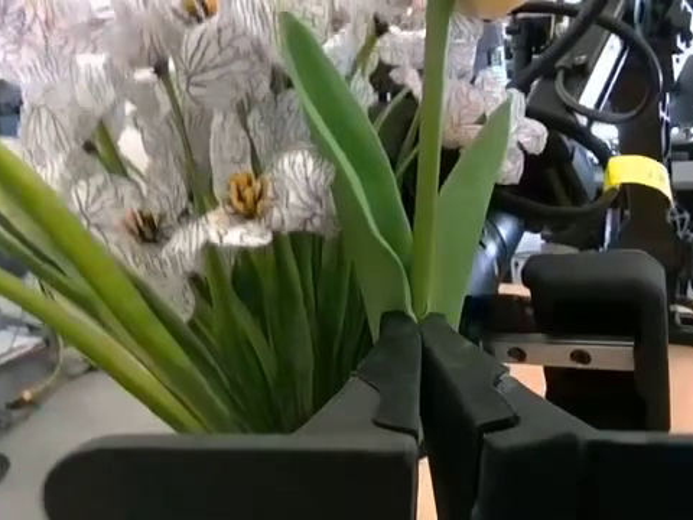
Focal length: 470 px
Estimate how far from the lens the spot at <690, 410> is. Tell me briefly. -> About 17.4 inches from the camera.
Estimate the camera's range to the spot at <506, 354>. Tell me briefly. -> Maybe 6.6 inches.
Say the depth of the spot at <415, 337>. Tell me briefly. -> That's 3.6 inches.
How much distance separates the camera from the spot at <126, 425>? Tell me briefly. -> About 77.2 inches from the camera.
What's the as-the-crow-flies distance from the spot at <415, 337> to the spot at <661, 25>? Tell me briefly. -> I'd say 17.3 inches.
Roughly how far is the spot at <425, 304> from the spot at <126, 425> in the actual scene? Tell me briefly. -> The distance is about 85.2 inches.
